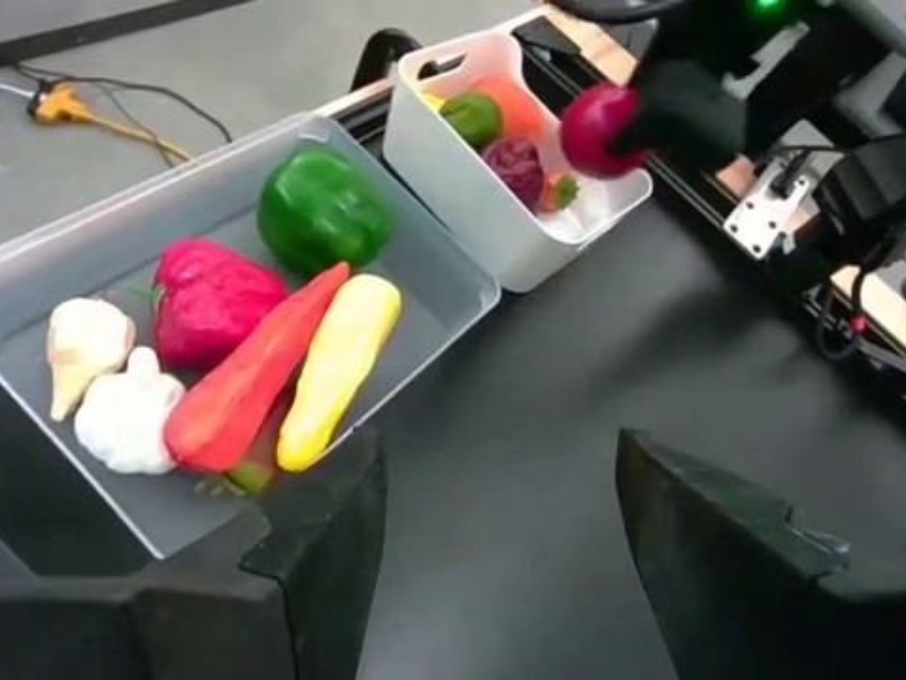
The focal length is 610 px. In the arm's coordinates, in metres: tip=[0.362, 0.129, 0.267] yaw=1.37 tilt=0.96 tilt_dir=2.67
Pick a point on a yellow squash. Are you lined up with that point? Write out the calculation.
Yellow squash: at (335, 369)
Where the gripper would land if lowered vertically: (285, 632)
Error right in the picture ≈ -0.002 m
Error up in the picture ≈ 0.123 m
Picture right, in the arm's axes = (cos(yaw), sin(yaw)) = (cos(1.37), sin(1.37)) = (0.199, 0.980)
Picture up, in the arm's axes = (-sin(yaw), cos(yaw)) = (-0.980, 0.199)
Move = error right * picture right + error up * picture up = -0.002 * (0.199, 0.980) + 0.123 * (-0.980, 0.199) = (-0.121, 0.023) m
Goal = tip + move = (0.362, 0.129) + (-0.121, 0.023) = (0.241, 0.152) m
Distance to move = sqrt((-0.121)^2 + 0.023^2) = 0.123 m
Lined up (within 0.02 m)? 0.123 >= 0.02, so no
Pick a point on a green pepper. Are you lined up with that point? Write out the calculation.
Green pepper: at (323, 210)
Where the gripper would land if lowered vertically: (285, 632)
Error right in the picture ≈ -0.020 m (measured parallel to the ground, though from here the point appears right of the landing spot)
Error up in the picture ≈ 0.230 m
Picture right, in the arm's axes = (cos(yaw), sin(yaw)) = (cos(1.37), sin(1.37)) = (0.199, 0.980)
Picture up, in the arm's axes = (-sin(yaw), cos(yaw)) = (-0.980, 0.199)
Move = error right * picture right + error up * picture up = -0.020 * (0.199, 0.980) + 0.230 * (-0.980, 0.199) = (-0.229, 0.026) m
Goal = tip + move = (0.362, 0.129) + (-0.229, 0.026) = (0.133, 0.155) m
Distance to move = sqrt((-0.229)^2 + 0.026^2) = 0.230 m
Lined up (within 0.02 m)? 0.230 >= 0.02, so no
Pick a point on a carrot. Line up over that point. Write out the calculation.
Carrot: at (259, 369)
Where the gripper would land if lowered vertically: (285, 632)
Error right in the picture ≈ -0.040 m
Error up in the picture ≈ 0.117 m
Picture right, in the arm's axes = (cos(yaw), sin(yaw)) = (cos(1.37), sin(1.37)) = (0.199, 0.980)
Picture up, in the arm's axes = (-sin(yaw), cos(yaw)) = (-0.980, 0.199)
Move = error right * picture right + error up * picture up = -0.040 * (0.199, 0.980) + 0.117 * (-0.980, 0.199) = (-0.123, -0.016) m
Goal = tip + move = (0.362, 0.129) + (-0.123, -0.016) = (0.239, 0.113) m
Distance to move = sqrt((-0.123)^2 + (-0.016)^2) = 0.124 m
Lined up before moving (within 0.02 m)? 0.124 >= 0.02, so no
